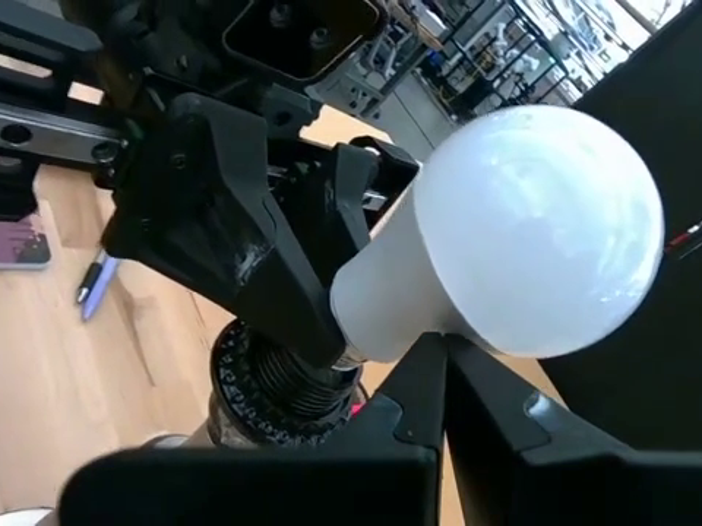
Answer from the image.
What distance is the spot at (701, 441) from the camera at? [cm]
97.2 cm
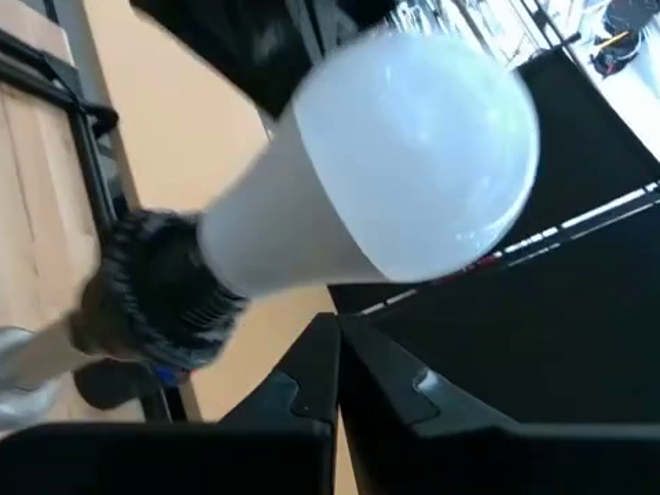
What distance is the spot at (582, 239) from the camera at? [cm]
115.1 cm
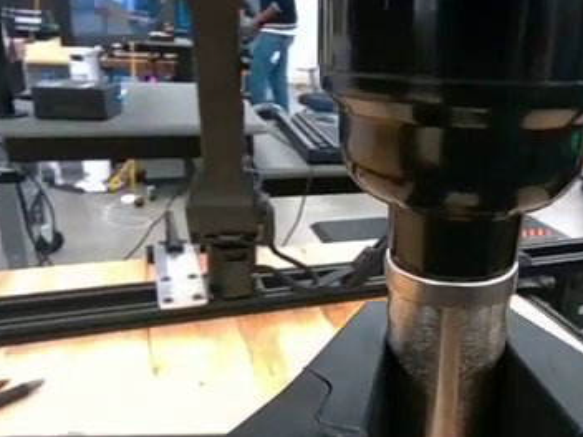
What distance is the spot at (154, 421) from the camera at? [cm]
38.9 cm
